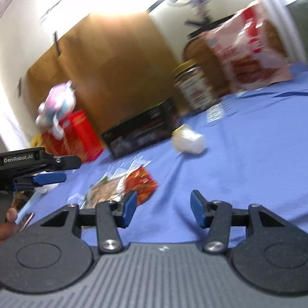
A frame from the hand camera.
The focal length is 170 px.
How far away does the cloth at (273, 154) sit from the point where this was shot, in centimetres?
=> ~18 cm
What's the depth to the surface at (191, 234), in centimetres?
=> ~16 cm
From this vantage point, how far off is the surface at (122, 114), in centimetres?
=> ~67 cm
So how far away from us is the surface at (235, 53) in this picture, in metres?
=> ~0.39 m
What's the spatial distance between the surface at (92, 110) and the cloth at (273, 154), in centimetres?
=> ~67 cm
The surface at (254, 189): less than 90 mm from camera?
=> no
